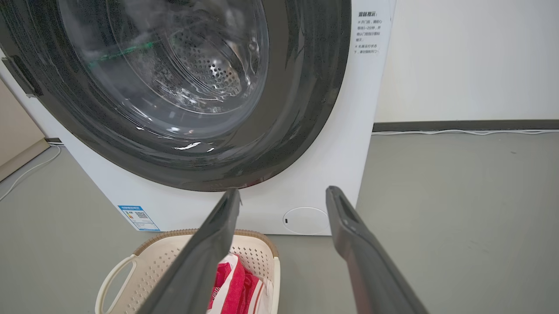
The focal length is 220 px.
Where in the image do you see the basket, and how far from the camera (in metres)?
(153, 261), 0.472 m
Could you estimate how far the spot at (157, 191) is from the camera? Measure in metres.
around 0.477 m
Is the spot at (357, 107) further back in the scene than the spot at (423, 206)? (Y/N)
N
